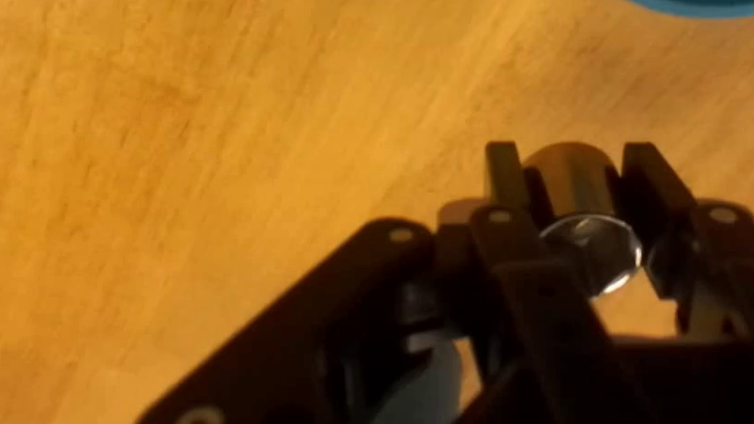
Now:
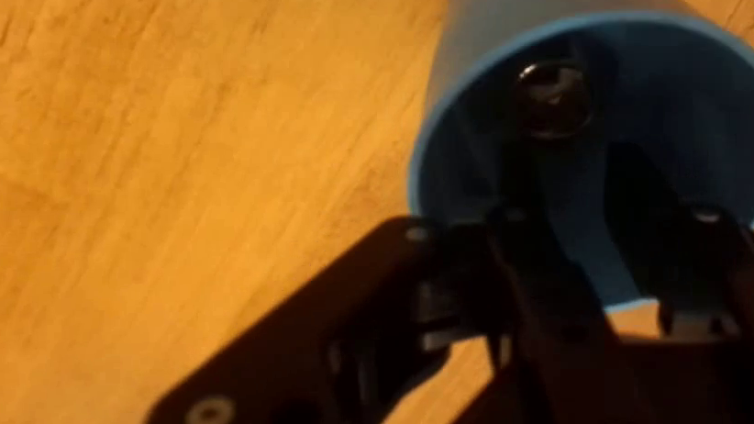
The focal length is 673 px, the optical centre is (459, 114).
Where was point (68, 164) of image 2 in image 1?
[199, 53]
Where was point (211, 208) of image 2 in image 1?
[347, 95]
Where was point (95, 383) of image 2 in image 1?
[229, 287]
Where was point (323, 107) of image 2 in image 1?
out of view
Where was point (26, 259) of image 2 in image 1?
[158, 159]
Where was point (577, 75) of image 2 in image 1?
moved
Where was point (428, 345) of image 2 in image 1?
on the gripper
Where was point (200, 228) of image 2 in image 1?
[336, 118]
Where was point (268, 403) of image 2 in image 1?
on the gripper
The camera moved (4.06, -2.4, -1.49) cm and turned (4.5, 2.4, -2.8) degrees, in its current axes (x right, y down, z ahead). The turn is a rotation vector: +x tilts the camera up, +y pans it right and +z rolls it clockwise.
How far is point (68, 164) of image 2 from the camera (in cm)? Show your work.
In image 1: (199, 53)
Lens distortion: small
With the camera's turn undone = (199, 53) rotated by (-4.5, -2.4, 2.8) degrees = (169, 92)
Parallax in x = 169 - 68 = 101 px
Pixels from centre = 169 - 459 = -290 px
Depth = (focal length * move right - pixels from centre * move ahead) / parallax = (673 * 4.06 - (-290) * (-1.49)) / 101 = (2732.38 - 432.1) / 101 = 2300.28 / 101 = 22.8 cm
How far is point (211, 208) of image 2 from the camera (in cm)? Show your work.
In image 1: (347, 95)
Lens distortion: small
With the camera's turn undone = (347, 95) rotated by (-4.5, -2.4, 2.8) degrees = (318, 142)
Parallax in x = 318 - 211 = 107 px
Pixels from centre = 318 - 459 = -141 px
Depth = (focal length * move right - pixels from centre * move ahead) / parallax = (673 * 4.06 - (-141) * (-1.49)) / 107 = (2732.38 - 210.09) / 107 = 2522.29 / 107 = 23.6 cm
